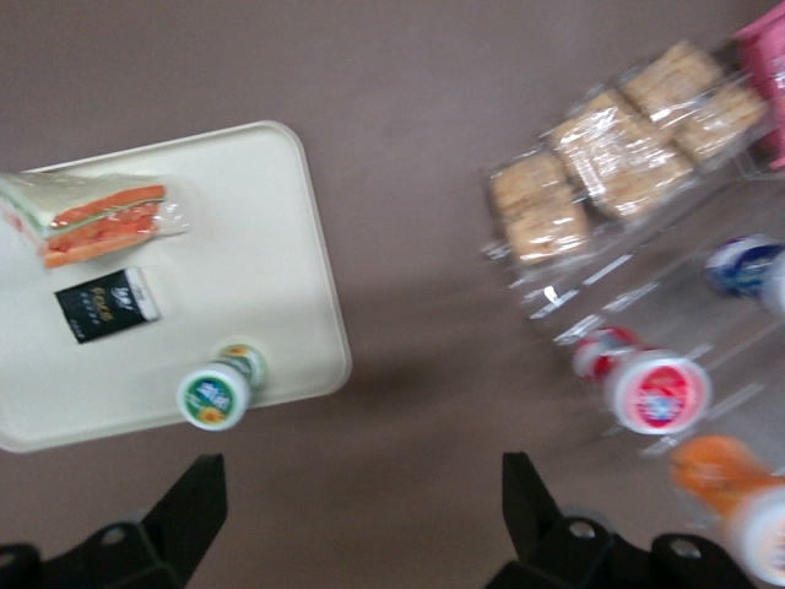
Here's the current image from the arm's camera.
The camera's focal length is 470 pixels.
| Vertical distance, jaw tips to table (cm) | 31 |
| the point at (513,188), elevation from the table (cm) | 3 |
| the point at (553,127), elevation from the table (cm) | 0 |
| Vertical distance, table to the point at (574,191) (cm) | 2 |
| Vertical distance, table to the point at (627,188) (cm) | 4 |
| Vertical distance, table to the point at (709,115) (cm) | 5 |
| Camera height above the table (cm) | 46 |
